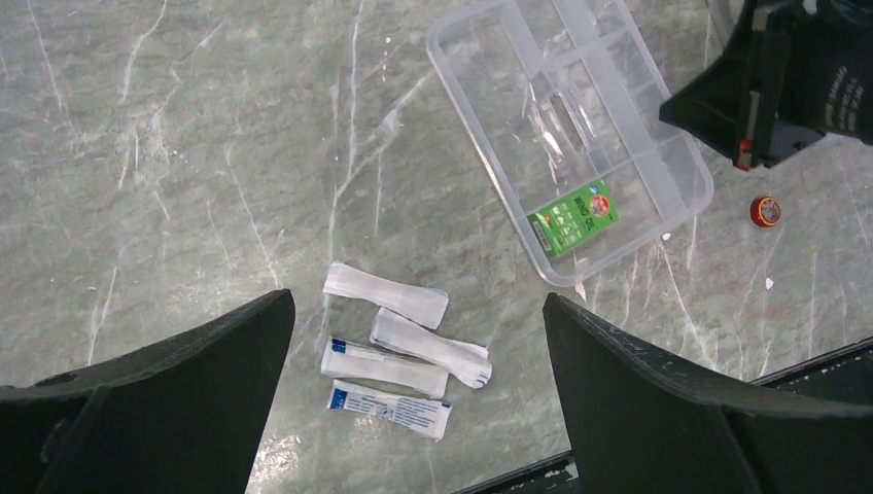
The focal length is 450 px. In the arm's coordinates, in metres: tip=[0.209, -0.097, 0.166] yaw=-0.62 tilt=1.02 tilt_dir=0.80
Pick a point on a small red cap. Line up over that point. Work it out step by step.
Small red cap: pixel (765, 211)
Spot straight below the gripper: (373, 300)
Gap right in the image ≈ 0.327 m
Gap up in the image ≈ 0.076 m
Image right, in the arm's axes = (cos(yaw), sin(yaw)) = (cos(-0.62), sin(-0.62)) = (0.814, -0.581)
Image up, in the arm's axes = (-sin(yaw), cos(yaw)) = (0.581, 0.814)
Move = gap right × image right + gap up × image up = 0.327 × (0.814, -0.581) + 0.076 × (0.581, 0.814) = (0.310, -0.128) m
Goal = tip + move = (0.209, -0.097) + (0.310, -0.128) = (0.519, -0.225) m
Distance to move = √(0.310² + (-0.128)²) = 0.335 m
Lined up to begin with (within 0.02 m)? 0.335 ≥ 0.02, so no
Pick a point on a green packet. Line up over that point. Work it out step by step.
Green packet: pixel (580, 215)
Spot straight below the gripper: (373, 300)
Gap right in the image ≈ 0.144 m
Gap up in the image ≈ 0.061 m
Image right, in the arm's axes = (cos(yaw), sin(yaw)) = (cos(-0.62), sin(-0.62)) = (0.814, -0.581)
Image up, in the arm's axes = (-sin(yaw), cos(yaw)) = (0.581, 0.814)
Move = gap right × image right + gap up × image up = 0.144 × (0.814, -0.581) + 0.061 × (0.581, 0.814) = (0.153, -0.034) m
Goal = tip + move = (0.209, -0.097) + (0.153, -0.034) = (0.362, -0.131) m
Distance to move = √(0.153² + (-0.034)²) = 0.157 m
Lined up to begin with (within 0.02 m)? 0.157 ≥ 0.02, so no
